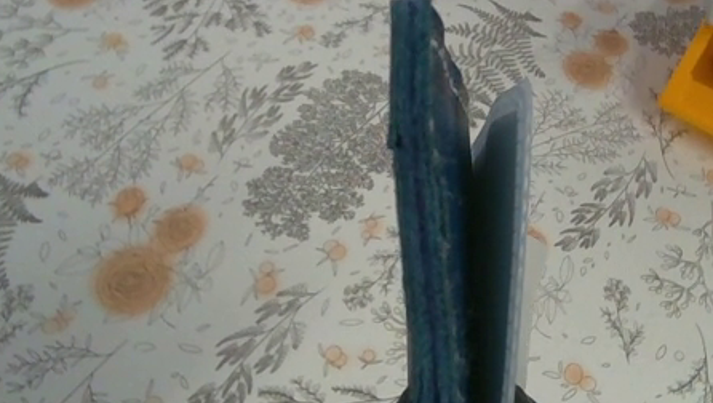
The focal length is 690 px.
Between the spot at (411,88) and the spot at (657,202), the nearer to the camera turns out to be the spot at (411,88).
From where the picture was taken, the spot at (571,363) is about 40.3 cm away.
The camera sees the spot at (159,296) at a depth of 42.8 cm.
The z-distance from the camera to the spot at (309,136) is 49.2 cm.
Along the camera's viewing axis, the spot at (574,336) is 41.1 cm out.
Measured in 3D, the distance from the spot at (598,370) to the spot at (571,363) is 1.7 cm.
